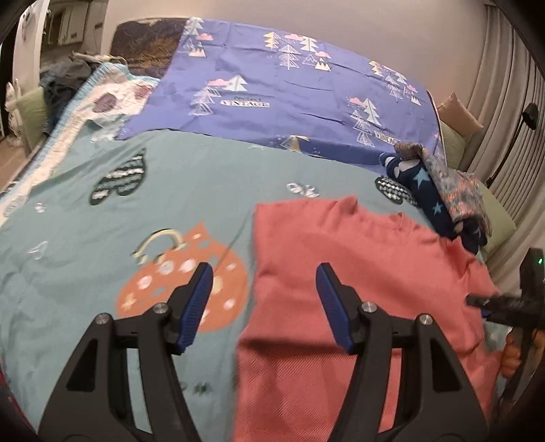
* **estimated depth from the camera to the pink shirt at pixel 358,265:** 8 inches
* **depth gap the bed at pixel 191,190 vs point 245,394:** 8 inches
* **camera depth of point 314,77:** 30 inches
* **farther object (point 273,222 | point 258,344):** point 273,222
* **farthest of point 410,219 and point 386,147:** point 386,147
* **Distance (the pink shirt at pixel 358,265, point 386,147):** 28 inches
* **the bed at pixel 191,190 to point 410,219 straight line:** 15 inches
